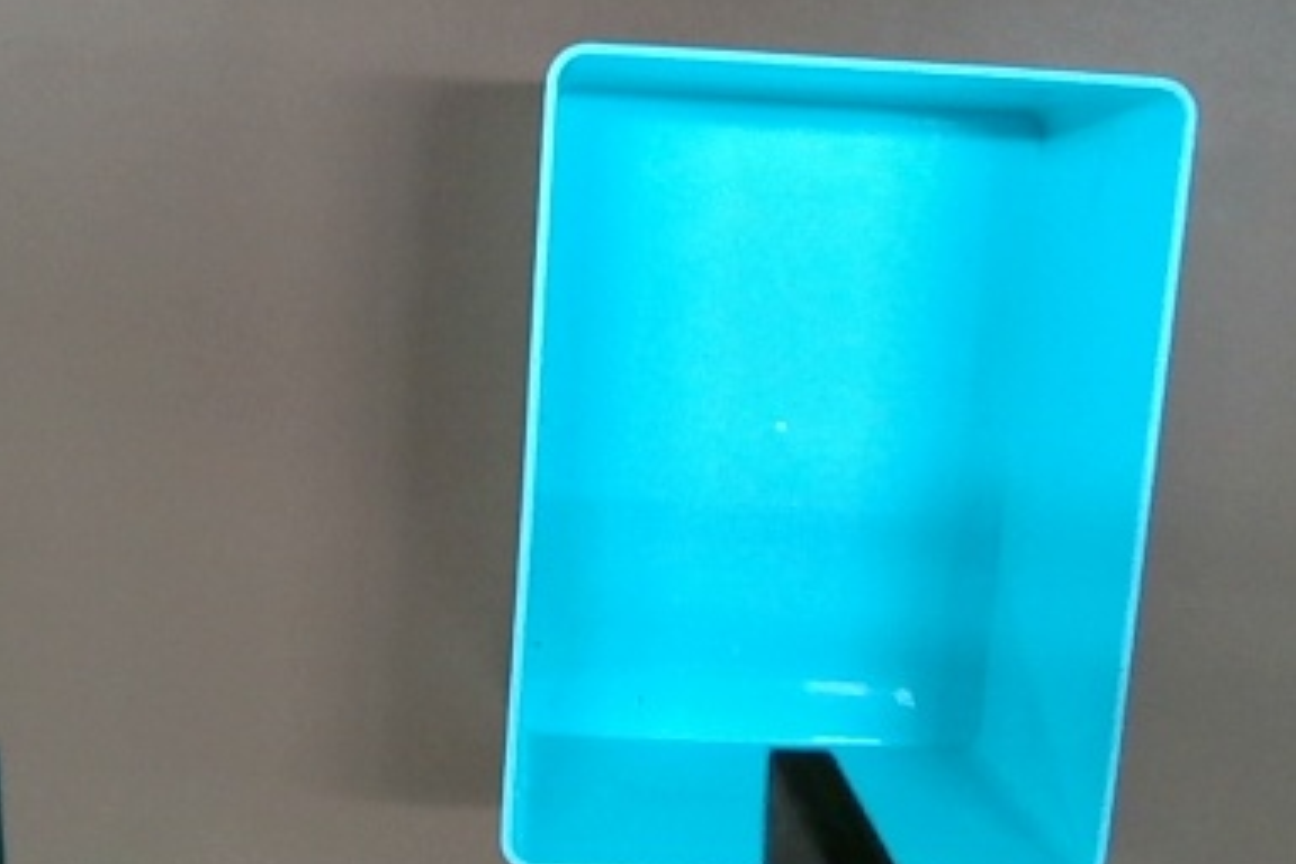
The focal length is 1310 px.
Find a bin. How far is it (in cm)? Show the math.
Location: (1081, 497)
Endpoints: (525, 457), (1151, 494)
Span in pixels = √((1151 − 525)² + (494 − 457)²) = 627 px
Physical span ≈ 25.4 cm
Depth = focal length × physical span ÷ span in pixels = 1310 × 25.4 ÷ 627 = 53.1 cm
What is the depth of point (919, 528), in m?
0.60
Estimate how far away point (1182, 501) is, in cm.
60.4
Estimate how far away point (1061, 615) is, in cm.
54.0
